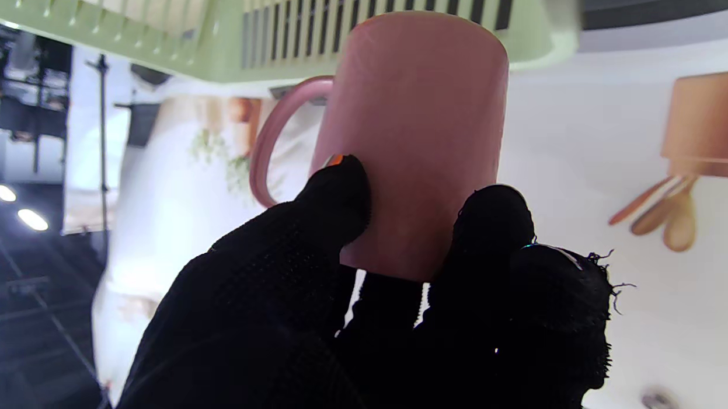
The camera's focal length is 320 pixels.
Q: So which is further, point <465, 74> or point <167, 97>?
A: Point <167, 97>
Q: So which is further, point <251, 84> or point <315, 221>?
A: Point <251, 84>
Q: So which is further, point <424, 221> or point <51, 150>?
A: Point <51, 150>
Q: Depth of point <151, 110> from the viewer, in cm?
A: 91.0cm
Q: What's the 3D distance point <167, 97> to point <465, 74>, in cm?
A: 96.5cm
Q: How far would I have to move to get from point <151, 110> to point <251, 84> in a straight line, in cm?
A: 69.4cm
